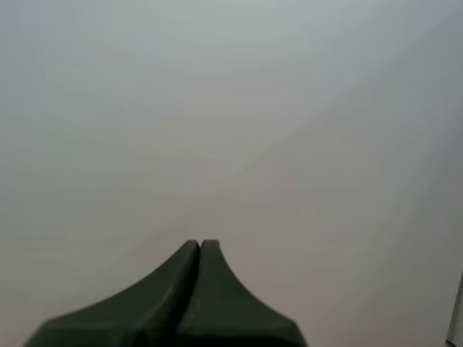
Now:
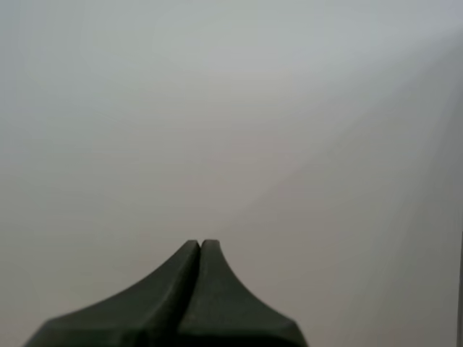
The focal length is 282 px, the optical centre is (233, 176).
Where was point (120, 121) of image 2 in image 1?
[84, 59]
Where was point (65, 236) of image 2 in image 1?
[30, 201]
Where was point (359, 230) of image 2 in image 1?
[371, 197]
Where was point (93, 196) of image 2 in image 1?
[59, 155]
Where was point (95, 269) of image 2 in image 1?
[70, 236]
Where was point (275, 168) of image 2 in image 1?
[280, 122]
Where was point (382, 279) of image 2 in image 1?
[389, 248]
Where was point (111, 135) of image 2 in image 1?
[73, 77]
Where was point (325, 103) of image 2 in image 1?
[348, 41]
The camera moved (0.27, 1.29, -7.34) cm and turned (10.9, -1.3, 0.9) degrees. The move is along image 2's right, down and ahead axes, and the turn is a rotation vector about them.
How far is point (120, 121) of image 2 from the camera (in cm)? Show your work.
Match in image 1: (84, 59)
Lens distortion: small
Without the rotation = (84, 59) rotated by (-10.9, 1.3, -0.9) degrees = (99, 121)
Shift in x = 99 − 120 = -21 px
Pixels from centre = 99 − 233 = -134 px
Depth = (focal length × move right − pixels from centre × move ahead) / shift = (282 × 0.27 − (-134) × (-7.34)) / (-21) = (76.14 − 983.56) / (-21) = -907.42 / (-21) = 43.2 cm
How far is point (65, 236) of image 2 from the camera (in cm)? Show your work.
Match in image 1: (30, 201)
Lens distortion: small
Without the rotation = (30, 201) rotated by (-10.9, 1.3, -0.9) degrees = (33, 259)
Shift in x = 33 − 65 = -32 px
Pixels from centre = 33 − 233 = -200 px
Depth = (focal length × move right − pixels from centre × move ahead) / shift = (282 × 0.27 − (-200) × (-7.34)) / (-32) = (76.14 − 1468) / (-32) = -1391.86 / (-32) = 43.5 cm
